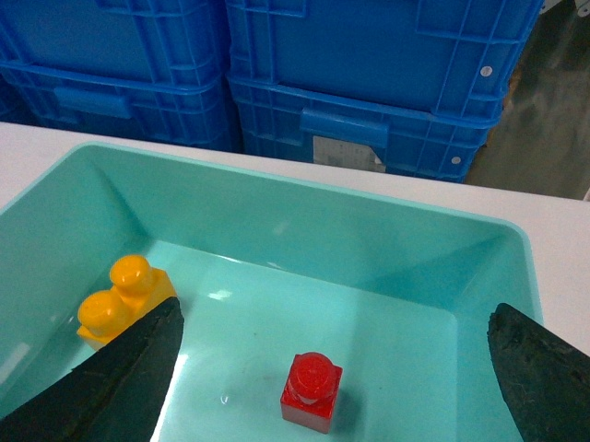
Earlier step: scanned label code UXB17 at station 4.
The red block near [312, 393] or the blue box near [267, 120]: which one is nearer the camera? the red block
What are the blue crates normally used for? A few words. Storing and carrying things
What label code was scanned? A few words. UXB17
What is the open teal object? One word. Bin
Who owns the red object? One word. Unknown
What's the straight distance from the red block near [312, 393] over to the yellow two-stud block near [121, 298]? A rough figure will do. 14 cm
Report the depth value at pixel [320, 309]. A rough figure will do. 30 cm
